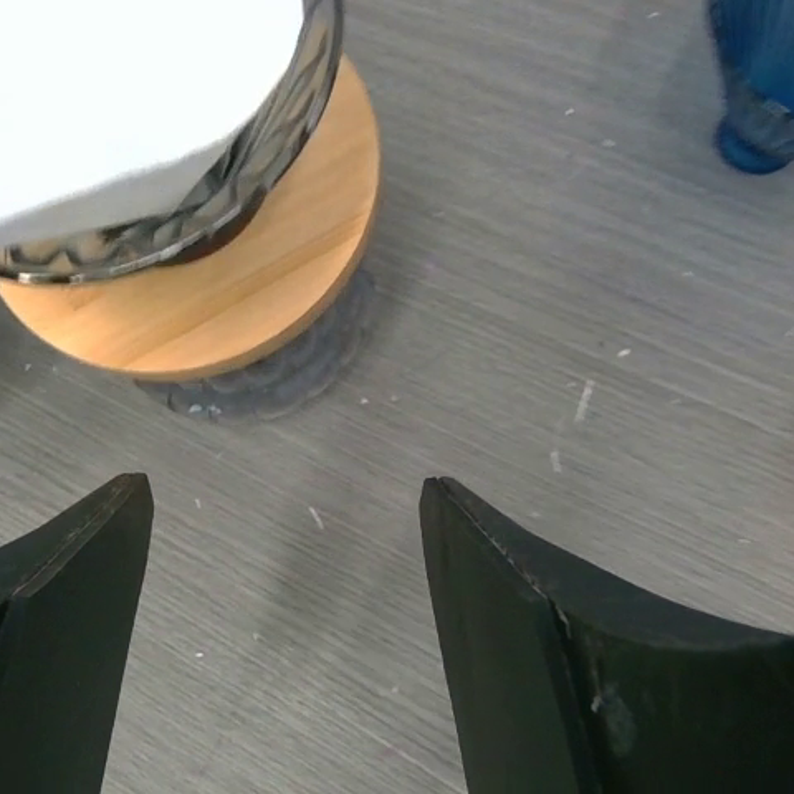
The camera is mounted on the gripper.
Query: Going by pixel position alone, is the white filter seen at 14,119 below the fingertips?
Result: no
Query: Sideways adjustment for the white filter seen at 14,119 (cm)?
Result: left by 4.5 centimetres
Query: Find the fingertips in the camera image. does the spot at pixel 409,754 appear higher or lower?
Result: lower
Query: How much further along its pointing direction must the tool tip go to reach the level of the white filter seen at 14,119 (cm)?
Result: around 3.5 centimetres
